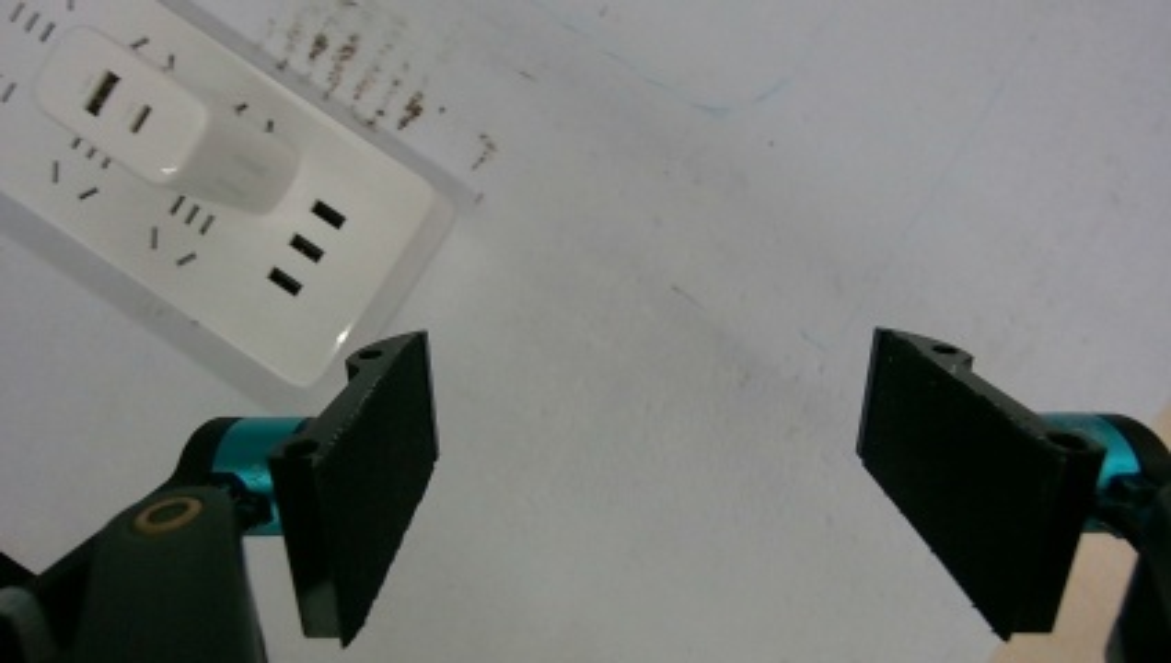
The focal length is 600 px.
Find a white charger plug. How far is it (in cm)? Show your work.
Pixel: (172, 133)
Opposite edges: (139, 176), (188, 89)
Apparent size = sqrt((188 - 139)^2 + (176 - 89)^2) = 100 px
Physical size: about 3.1 cm
Depth = focal length * physical size / apparent size = 600 * 3.1 / 100 = 18.6 cm
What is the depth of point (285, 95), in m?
0.21
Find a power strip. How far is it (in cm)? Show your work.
Pixel: (269, 241)
Opposite edges: (122, 269), (255, 69)
Apparent size = sqrt((255 - 122)^2 + (269 - 69)^2) = 240 px
Physical size: about 8.3 cm
Depth = focal length * physical size / apparent size = 600 * 8.3 / 240 = 20.8 cm
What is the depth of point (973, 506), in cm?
8.0
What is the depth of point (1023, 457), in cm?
7.2
